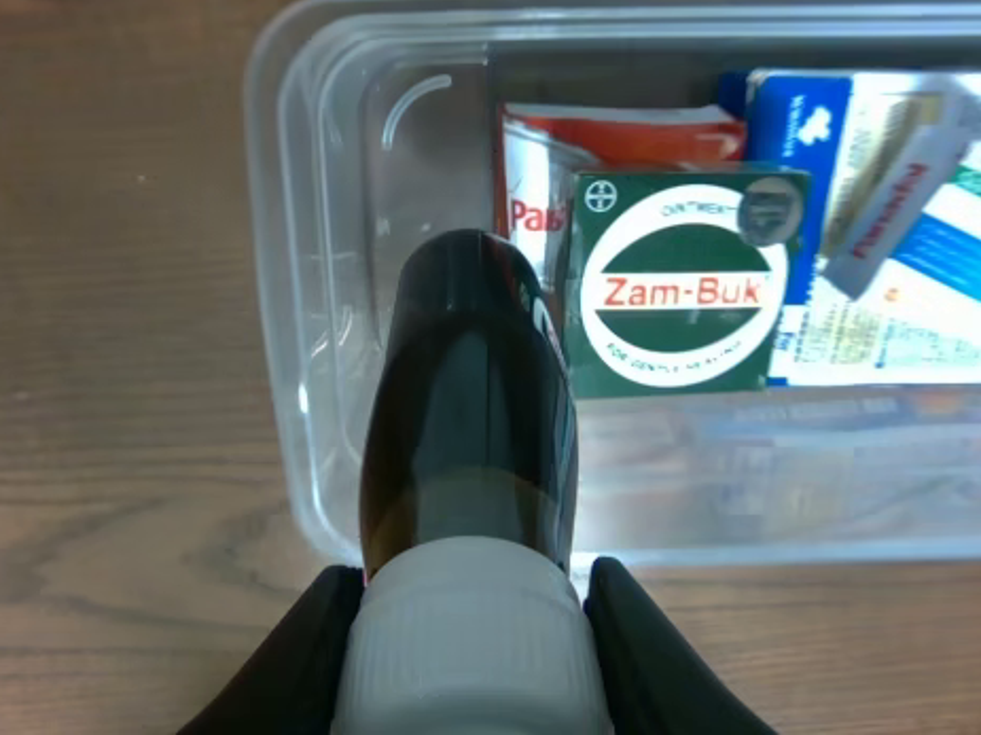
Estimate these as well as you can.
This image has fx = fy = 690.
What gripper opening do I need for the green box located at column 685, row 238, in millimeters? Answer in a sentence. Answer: It's about 60 millimeters across.
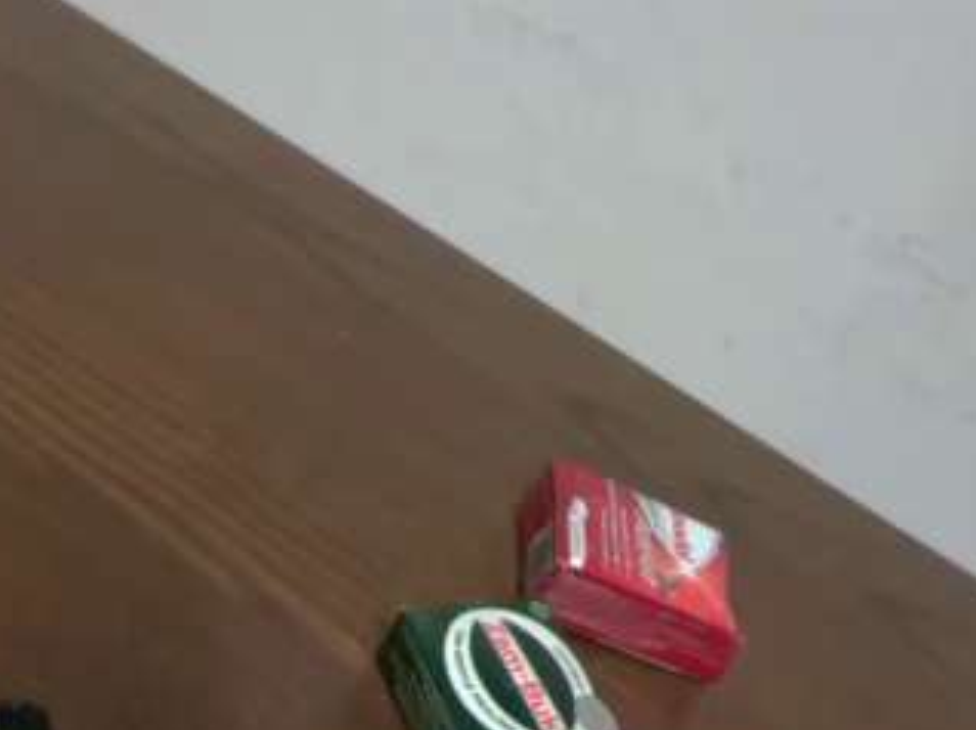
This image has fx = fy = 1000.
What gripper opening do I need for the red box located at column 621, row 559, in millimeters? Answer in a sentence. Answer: It's about 95 millimeters across.
